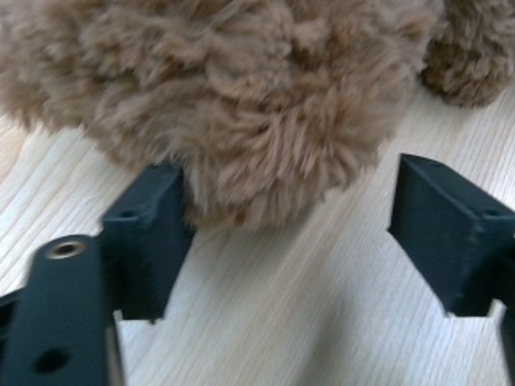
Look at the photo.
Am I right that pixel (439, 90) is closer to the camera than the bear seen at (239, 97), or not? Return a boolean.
False

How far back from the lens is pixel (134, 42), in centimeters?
Roughly 8.9 cm.

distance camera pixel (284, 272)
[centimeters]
Roughly 14.1 cm.

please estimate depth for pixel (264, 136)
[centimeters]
Roughly 9.5 cm.

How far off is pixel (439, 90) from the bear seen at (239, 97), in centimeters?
Roughly 13.3 cm.

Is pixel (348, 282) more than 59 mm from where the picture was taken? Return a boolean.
True

